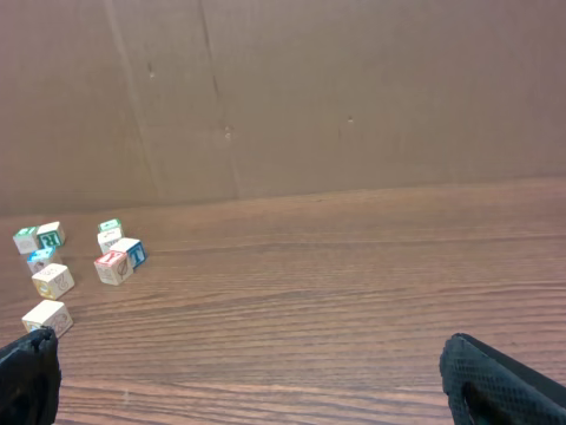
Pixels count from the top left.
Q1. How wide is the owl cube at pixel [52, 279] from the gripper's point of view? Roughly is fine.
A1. Around 42 mm.

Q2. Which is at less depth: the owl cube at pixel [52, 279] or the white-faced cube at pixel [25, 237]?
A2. The owl cube.

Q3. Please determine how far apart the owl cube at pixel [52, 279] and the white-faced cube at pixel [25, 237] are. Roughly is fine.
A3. Around 169 mm.

